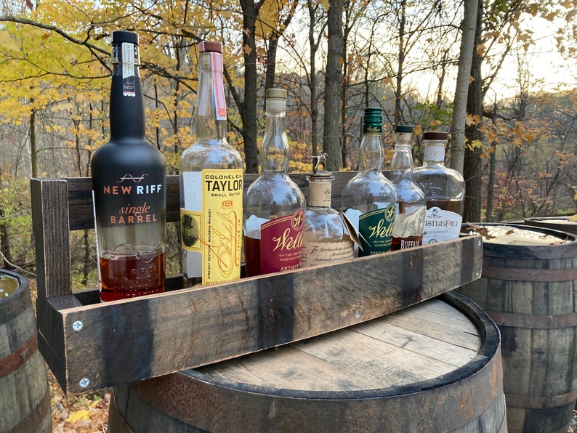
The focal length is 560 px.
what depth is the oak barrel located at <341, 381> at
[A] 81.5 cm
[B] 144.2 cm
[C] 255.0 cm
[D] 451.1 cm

A

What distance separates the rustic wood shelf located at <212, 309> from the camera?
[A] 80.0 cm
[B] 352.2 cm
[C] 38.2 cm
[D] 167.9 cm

A

